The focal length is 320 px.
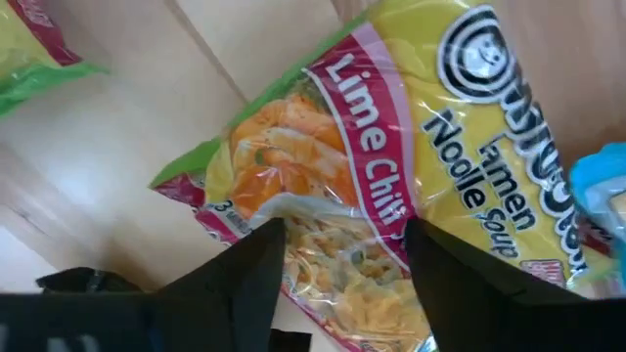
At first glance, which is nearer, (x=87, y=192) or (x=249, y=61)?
(x=249, y=61)

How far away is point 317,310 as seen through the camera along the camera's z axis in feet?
0.381

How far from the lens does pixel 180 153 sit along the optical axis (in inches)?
4.04

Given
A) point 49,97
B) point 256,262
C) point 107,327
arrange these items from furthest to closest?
point 49,97 → point 256,262 → point 107,327

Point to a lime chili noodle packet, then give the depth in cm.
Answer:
(391, 186), 9.0 cm

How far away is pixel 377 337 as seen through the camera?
0.117m

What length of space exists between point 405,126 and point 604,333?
0.182ft

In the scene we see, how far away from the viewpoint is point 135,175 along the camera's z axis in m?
0.106

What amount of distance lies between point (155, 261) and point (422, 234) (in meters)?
0.101

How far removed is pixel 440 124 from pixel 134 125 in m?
0.091

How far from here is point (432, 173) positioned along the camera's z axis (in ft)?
0.293

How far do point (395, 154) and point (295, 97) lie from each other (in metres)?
0.030

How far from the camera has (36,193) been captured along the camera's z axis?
110 mm

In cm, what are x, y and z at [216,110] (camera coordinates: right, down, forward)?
(-3.1, -2.1, 9.6)

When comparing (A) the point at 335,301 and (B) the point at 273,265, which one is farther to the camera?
(A) the point at 335,301

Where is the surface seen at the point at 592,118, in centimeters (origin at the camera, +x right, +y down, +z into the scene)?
(8.3, -1.8, 9.5)

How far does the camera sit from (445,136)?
0.273 ft

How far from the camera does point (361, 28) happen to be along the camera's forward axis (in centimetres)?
7.5
